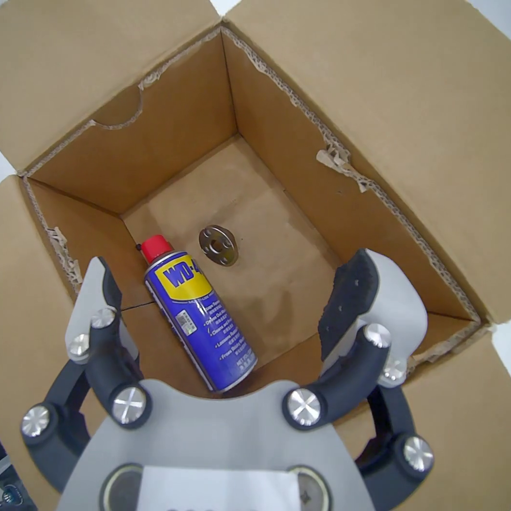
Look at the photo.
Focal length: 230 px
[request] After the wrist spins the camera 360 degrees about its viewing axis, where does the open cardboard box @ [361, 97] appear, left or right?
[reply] right
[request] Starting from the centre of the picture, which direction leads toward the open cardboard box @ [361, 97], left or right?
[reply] right
